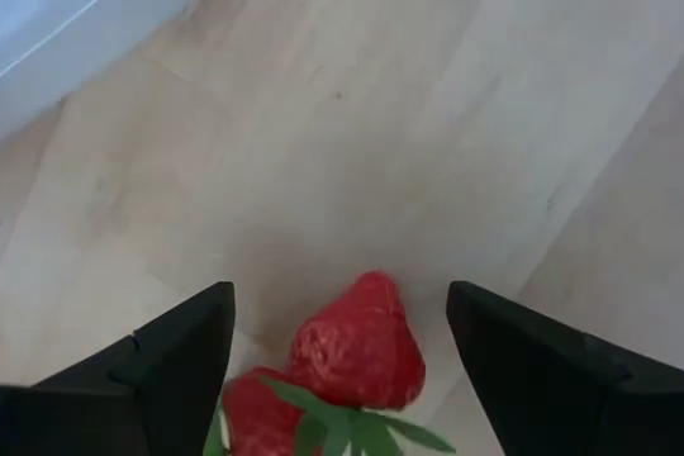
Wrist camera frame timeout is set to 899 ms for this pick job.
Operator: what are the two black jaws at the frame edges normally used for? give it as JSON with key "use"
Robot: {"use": "gripping and picking up objects"}
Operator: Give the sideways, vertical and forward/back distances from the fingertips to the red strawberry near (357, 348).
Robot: 0.002 m to the right, 0.004 m down, 0.014 m back
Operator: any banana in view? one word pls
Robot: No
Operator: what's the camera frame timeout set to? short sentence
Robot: The frame timeout is set to 899 ms.
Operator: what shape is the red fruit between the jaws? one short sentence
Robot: It's roughly cone-shaped with a rounded tip.
